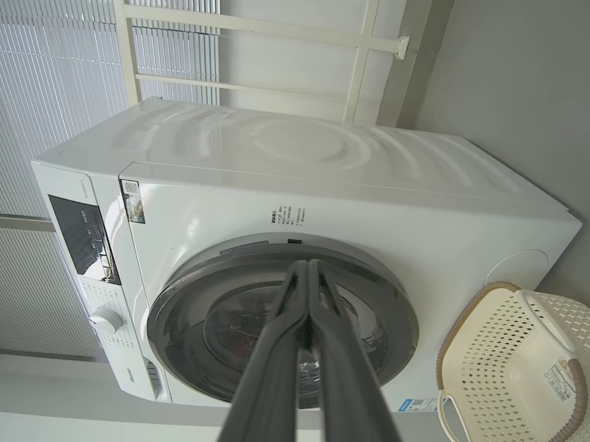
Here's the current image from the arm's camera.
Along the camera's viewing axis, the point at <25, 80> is 115.1 centimetres out.
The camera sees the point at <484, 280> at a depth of 47.5 centimetres.
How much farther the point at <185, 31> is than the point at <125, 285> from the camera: 64.3 centimetres.
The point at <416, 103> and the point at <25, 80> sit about 148.0 centimetres from each other.
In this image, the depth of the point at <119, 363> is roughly 57.6 centimetres.
